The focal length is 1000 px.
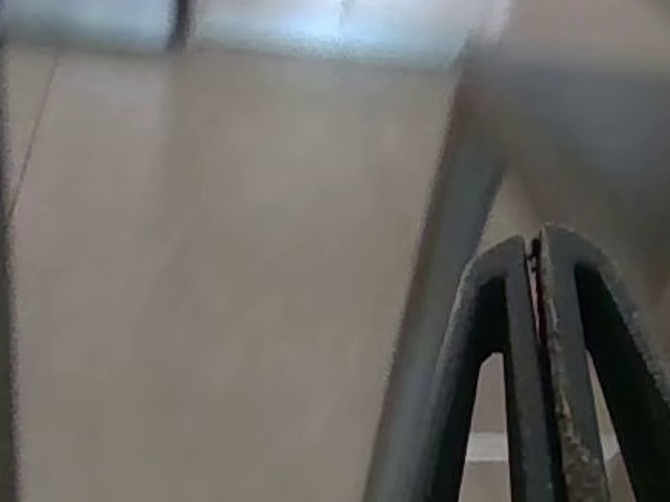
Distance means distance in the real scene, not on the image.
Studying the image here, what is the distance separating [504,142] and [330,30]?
1.74 metres

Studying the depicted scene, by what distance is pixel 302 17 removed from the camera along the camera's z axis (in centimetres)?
230.9

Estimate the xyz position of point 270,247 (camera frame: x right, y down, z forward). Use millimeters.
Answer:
(-94, -4, 1585)

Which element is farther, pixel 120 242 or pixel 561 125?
pixel 120 242

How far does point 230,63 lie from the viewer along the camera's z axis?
2.22 metres

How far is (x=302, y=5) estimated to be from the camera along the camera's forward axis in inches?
90.24

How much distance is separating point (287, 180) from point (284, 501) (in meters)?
0.78

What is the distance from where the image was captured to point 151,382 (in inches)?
49.75

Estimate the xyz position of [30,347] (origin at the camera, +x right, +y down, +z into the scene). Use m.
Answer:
(-0.375, 0.122, 1.295)

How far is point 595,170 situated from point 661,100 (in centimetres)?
15.5

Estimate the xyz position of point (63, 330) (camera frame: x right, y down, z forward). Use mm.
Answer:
(-344, 105, 1336)

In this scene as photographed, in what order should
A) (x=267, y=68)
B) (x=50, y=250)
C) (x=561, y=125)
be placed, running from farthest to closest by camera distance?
1. (x=267, y=68)
2. (x=50, y=250)
3. (x=561, y=125)

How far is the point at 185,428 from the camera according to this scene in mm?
1198

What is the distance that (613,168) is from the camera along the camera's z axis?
57.0 centimetres

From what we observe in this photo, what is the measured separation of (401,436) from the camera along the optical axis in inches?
36.34

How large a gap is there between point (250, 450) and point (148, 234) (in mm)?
495

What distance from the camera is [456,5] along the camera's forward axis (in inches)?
91.62

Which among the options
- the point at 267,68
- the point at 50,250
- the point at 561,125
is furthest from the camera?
the point at 267,68

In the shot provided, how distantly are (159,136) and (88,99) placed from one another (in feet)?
0.60

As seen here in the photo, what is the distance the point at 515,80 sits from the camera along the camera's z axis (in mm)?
686

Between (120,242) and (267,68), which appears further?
(267,68)

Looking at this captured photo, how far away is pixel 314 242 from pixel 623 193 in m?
1.09
